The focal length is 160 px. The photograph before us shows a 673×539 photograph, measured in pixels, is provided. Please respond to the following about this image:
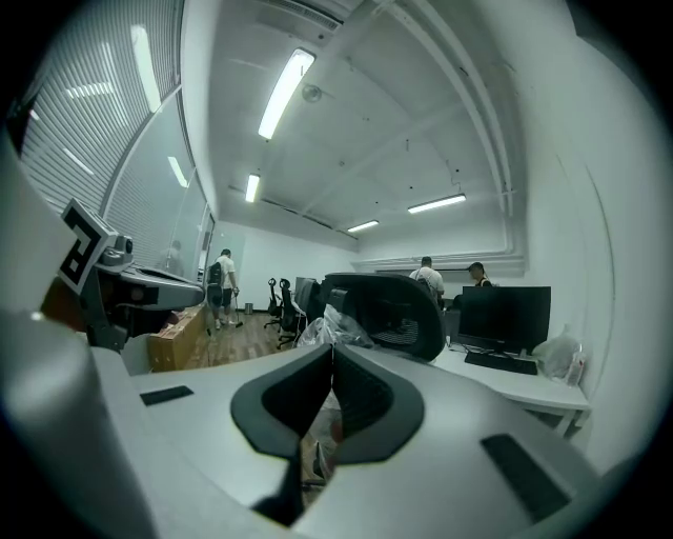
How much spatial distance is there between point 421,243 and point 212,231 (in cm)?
604.1

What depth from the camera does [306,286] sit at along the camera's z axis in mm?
1643

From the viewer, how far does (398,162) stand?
8.642 feet

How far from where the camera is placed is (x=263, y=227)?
4.836 meters

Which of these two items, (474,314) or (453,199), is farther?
(453,199)

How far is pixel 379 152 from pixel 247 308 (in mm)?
4995

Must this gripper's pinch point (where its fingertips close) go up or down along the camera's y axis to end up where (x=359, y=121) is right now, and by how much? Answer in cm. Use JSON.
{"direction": "up", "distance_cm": 227.0}

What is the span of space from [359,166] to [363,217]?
2509 mm

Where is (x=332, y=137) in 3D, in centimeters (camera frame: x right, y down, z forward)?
(-7.6, -222.8, 231.4)

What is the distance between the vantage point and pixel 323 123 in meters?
2.046

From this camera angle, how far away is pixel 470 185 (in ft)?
8.577

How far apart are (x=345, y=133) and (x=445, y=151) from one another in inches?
68.11

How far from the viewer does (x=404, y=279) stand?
274 mm

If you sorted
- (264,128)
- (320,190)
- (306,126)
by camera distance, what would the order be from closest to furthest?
(264,128)
(306,126)
(320,190)

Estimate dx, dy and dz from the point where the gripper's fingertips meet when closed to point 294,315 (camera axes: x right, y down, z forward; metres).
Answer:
(-0.689, 0.753, 2.408)

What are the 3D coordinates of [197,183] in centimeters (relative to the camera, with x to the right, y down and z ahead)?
(-214.9, -126.9, 181.1)

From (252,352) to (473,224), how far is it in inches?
203.68

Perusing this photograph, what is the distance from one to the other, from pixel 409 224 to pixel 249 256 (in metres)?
4.988

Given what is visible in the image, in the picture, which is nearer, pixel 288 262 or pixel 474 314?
pixel 474 314

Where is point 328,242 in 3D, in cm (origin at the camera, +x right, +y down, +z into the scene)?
(-33.2, -91.4, 607.9)

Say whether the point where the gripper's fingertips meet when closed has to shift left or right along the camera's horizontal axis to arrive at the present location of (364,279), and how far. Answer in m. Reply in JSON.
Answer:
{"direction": "right", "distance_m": 0.062}

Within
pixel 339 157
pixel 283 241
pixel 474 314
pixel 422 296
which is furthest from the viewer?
pixel 283 241

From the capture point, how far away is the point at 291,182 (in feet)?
12.435

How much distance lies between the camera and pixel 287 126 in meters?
2.123

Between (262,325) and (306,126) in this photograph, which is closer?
(306,126)

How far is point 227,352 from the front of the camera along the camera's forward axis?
1.897 metres

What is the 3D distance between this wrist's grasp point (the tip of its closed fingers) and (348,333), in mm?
195
